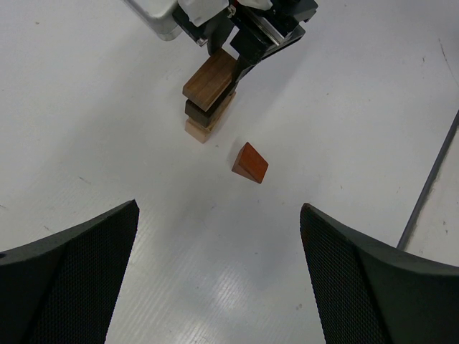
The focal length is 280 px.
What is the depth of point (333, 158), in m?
0.39
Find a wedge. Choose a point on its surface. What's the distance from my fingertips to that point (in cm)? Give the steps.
Where the fingertips would meet: pixel (217, 207), depth: about 14.9 cm
Wedge: pixel (250, 163), depth: about 33.4 cm
Forward = object depth - fingertip depth = 33.4 - 14.9 = 18.5 cm
Right of the fingertips: about 3.2 cm
Down from the fingertips: about -3.0 cm
Straight-line distance = sqrt(forward^2 + right^2 + down^2) = sqrt(18.5^2 + 3.2^2 + (-3.0)^2) = 19.0 cm
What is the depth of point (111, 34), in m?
0.36
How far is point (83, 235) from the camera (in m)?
0.10
